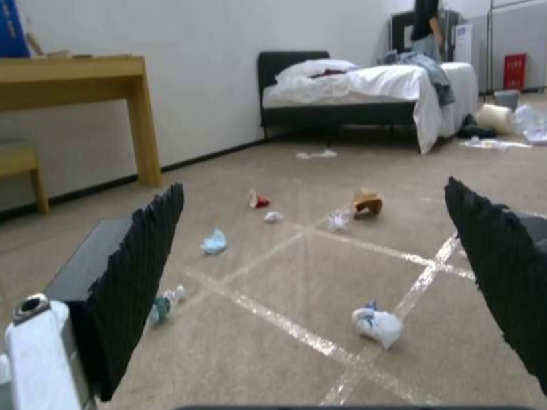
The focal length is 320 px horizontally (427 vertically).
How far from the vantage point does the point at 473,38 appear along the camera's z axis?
5346mm

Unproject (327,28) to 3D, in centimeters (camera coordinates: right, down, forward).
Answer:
(80.6, -196.0, 469.9)

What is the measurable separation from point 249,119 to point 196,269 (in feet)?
8.67

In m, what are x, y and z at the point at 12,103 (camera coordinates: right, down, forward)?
(-1.785, -0.527, 2.308)

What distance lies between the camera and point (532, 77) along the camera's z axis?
525.4 cm

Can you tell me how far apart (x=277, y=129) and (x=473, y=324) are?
3.44 metres

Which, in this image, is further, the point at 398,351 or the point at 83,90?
the point at 83,90

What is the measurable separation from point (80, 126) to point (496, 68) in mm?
6502

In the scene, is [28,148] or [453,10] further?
[453,10]

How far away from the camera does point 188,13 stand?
10.504ft

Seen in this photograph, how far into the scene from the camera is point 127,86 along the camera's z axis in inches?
107.68

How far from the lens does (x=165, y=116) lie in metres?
3.12

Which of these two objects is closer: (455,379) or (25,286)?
(455,379)

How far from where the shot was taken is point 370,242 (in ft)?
4.48

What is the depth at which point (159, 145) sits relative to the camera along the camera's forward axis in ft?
10.16

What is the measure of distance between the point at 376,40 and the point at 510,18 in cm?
228.1

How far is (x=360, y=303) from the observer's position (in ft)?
3.33
